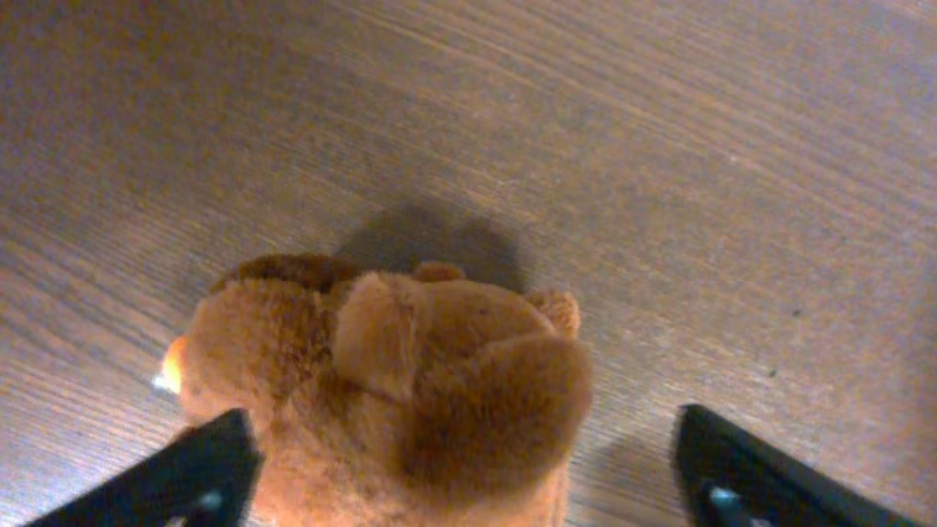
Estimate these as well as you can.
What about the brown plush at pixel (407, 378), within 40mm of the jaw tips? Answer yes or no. Yes.
